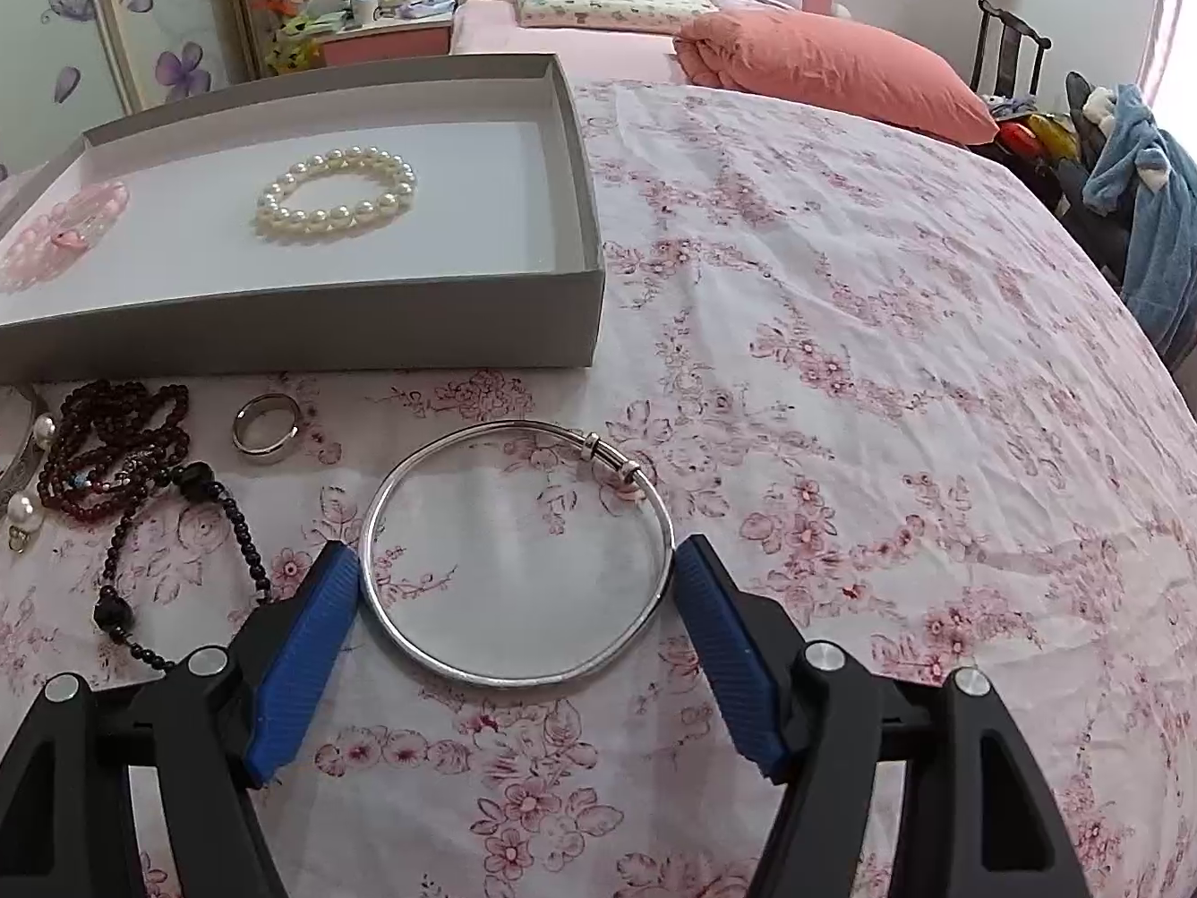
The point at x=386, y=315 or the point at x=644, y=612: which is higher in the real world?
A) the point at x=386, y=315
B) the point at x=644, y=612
A

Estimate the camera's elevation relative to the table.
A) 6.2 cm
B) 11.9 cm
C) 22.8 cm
B

